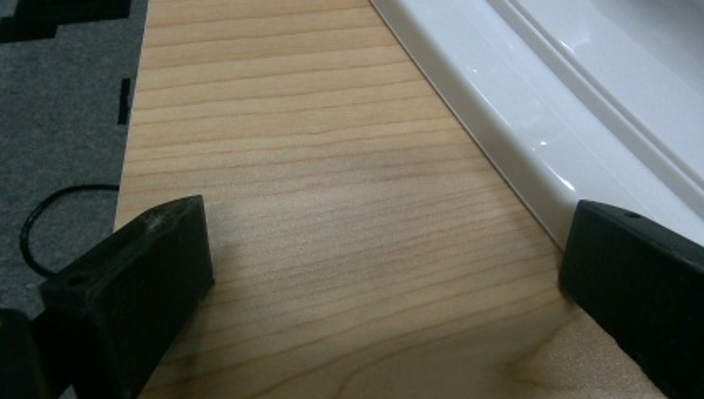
The distance between the lens and the desk located at column 316, row 192 is 11 centimeters.
Comparing the spot at column 655, row 87 and the spot at column 324, row 341, the smaller distance from the camera belongs to the spot at column 324, row 341.
Between the spot at column 469, row 285 and the spot at column 346, row 35, the more distant from the lens is the spot at column 346, row 35.
Between the spot at column 32, row 295 and the spot at column 148, row 78, the more distant from the lens is the spot at column 32, row 295.
The desk located at column 316, row 192 and the spot at column 324, row 341 sit about 4 centimeters from each other.
The estimated distance from the spot at column 432, row 73 to the white lid located at column 532, row 107 is 3 centimeters.
The distance between the lens and the spot at column 432, row 73 is 12 centimeters.
The white lid located at column 532, row 107 sits 11 centimeters from the camera.
